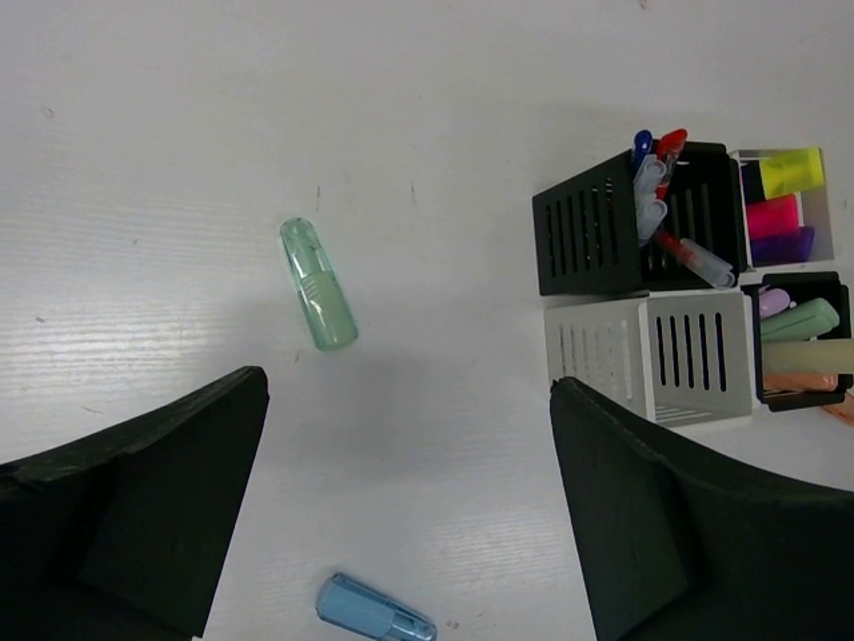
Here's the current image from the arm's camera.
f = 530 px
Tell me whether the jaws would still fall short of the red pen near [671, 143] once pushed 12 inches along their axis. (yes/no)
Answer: No.
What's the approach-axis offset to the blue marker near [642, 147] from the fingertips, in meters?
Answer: 0.166
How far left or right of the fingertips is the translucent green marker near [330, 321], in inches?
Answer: left 2.2
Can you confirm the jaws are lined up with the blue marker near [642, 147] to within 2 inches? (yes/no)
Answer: No.
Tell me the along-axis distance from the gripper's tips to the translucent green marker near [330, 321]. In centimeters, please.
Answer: 12.6
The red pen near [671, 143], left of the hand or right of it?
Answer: right
